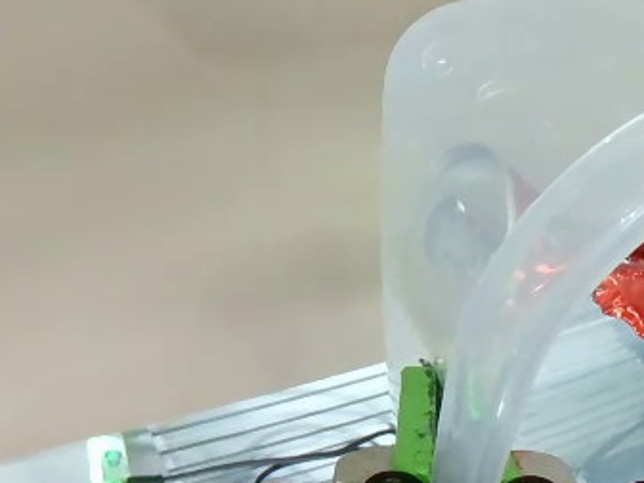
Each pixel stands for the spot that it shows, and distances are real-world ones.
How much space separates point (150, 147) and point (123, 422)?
18.9 cm

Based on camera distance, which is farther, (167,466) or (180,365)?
(167,466)

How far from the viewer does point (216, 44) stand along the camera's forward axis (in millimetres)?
301

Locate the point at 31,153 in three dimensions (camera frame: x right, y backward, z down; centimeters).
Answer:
(-13.7, -30.6, -4.1)

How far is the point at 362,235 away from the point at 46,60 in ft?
0.627

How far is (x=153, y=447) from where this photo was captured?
62.8cm

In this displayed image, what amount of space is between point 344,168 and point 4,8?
185mm

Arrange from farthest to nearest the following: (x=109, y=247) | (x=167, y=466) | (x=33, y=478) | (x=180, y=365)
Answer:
(x=167, y=466), (x=33, y=478), (x=180, y=365), (x=109, y=247)

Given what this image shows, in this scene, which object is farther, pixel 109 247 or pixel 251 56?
pixel 109 247

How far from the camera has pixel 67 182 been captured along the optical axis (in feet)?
1.048

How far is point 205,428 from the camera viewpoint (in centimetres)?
63.4

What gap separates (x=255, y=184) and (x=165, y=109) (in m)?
0.061

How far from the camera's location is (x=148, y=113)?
0.311m

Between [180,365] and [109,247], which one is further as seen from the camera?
[180,365]

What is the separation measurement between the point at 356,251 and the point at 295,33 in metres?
0.132

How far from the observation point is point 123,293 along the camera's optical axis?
1.190 feet

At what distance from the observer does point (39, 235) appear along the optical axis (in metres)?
0.331

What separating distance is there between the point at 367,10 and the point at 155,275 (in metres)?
0.174

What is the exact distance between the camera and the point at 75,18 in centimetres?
27.7

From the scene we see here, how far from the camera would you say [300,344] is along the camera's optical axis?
418 millimetres

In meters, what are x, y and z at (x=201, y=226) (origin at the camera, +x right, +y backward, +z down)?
(-0.062, -0.353, -0.008)

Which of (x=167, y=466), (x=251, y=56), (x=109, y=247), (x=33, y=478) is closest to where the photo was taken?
(x=251, y=56)

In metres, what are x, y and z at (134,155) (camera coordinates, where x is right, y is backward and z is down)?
(-0.090, -0.322, -0.041)
